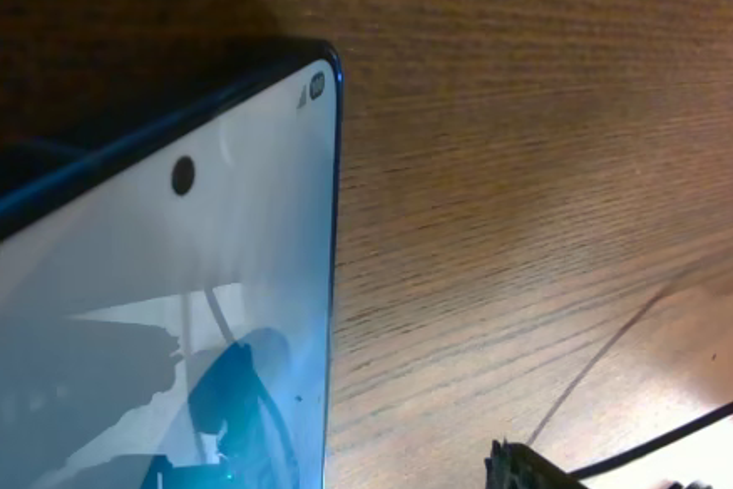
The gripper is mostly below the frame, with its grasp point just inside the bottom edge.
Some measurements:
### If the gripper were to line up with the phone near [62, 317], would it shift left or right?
left

